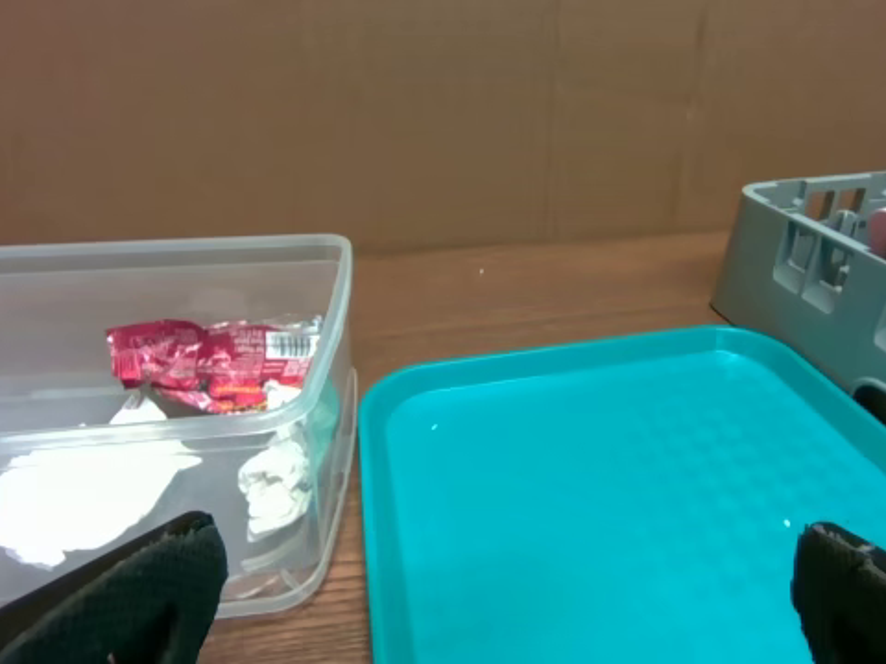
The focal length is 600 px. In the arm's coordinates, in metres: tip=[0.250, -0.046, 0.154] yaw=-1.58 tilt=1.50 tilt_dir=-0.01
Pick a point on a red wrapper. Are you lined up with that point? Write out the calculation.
Red wrapper: pixel (207, 366)
Where the gripper would land, going straight down: below the image
Error right in the image ~ -0.187 m
Error up in the image ~ 0.249 m
Image right, in the arm's axes = (cos(yaw), sin(yaw)) = (cos(-1.58), sin(-1.58)) = (-0.009, -1.000)
Image up, in the arm's axes = (-sin(yaw), cos(yaw)) = (1.000, -0.009)
Move = error right * image right + error up * image up = -0.187 * (-0.009, -1.000) + 0.249 * (1.000, -0.009) = (0.251, 0.185) m
Target = tip + move = (0.250, -0.046) + (0.251, 0.185) = (0.501, 0.139) m
Distance to move = sqrt(0.251**2 + 0.185**2) = 0.312 m
Lined up (within 0.02 m)? 0.312 >= 0.02, so no
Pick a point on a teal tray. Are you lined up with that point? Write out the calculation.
Teal tray: pixel (602, 476)
Where the gripper would land, going straight down: below the image
Error right in the image ~ 0.056 m
Error up in the image ~ 0.186 m
Image right, in the arm's axes = (cos(yaw), sin(yaw)) = (cos(-1.58), sin(-1.58)) = (-0.009, -1.000)
Image up, in the arm's axes = (-sin(yaw), cos(yaw)) = (1.000, -0.009)
Move = error right * image right + error up * image up = 0.056 * (-0.009, -1.000) + 0.186 * (1.000, -0.009) = (0.185, -0.058) m
Target = tip + move = (0.250, -0.046) + (0.185, -0.058) = (0.435, -0.104) m
Distance to move = sqrt(0.185**2 + (-0.058)**2) = 0.194 m
Lined up (within 0.02 m)? 0.194 >= 0.02, so no
